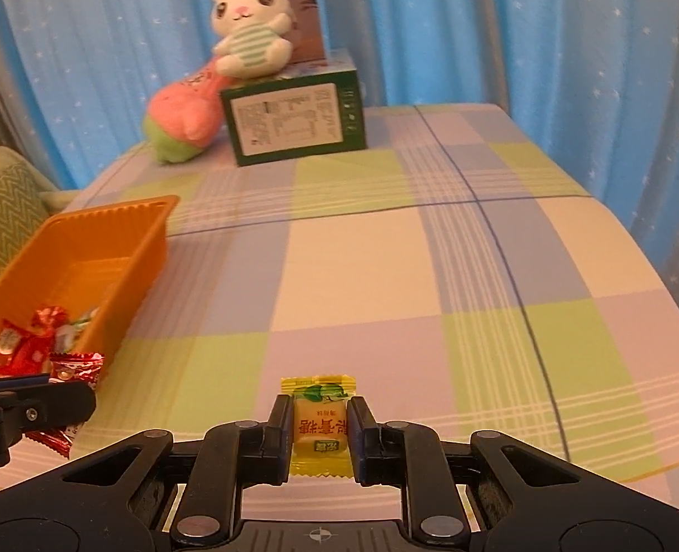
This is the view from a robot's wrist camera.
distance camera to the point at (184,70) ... 35.4 inches
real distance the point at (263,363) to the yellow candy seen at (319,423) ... 7.9 inches
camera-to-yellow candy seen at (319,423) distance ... 5.3 inches
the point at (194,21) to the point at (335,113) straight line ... 22.7 inches
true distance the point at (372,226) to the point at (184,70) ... 30.2 inches
